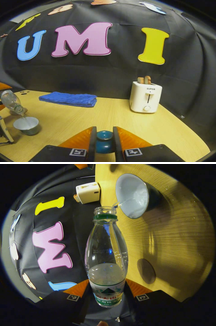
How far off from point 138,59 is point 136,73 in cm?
10.0

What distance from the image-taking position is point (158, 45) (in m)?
0.51

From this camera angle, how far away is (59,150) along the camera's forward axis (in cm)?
5.4

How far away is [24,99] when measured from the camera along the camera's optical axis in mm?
448

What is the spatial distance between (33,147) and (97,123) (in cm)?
23.3

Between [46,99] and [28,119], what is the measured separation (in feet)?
0.97

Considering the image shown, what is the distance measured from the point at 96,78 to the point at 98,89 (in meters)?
0.09

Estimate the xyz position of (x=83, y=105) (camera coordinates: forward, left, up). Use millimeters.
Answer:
(463, 125, -140)

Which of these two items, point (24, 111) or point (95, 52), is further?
point (95, 52)

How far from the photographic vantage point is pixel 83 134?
0.335ft

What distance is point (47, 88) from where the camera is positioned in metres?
0.63

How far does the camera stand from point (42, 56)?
0.57m

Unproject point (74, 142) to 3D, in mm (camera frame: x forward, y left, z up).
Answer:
(79, 36, -75)

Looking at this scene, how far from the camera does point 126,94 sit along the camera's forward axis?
607mm

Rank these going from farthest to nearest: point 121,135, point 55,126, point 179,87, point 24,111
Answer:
point 179,87, point 24,111, point 55,126, point 121,135

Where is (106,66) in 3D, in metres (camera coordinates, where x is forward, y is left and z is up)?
(0.578, 0.009, 0.101)

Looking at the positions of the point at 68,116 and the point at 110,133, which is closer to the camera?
the point at 110,133

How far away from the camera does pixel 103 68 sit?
1.906ft

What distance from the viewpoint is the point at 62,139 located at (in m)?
0.19

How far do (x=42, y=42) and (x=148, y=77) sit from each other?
2.552ft

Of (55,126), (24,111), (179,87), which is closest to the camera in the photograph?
(55,126)

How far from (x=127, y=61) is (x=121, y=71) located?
75 mm

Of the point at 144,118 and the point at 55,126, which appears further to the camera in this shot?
the point at 144,118
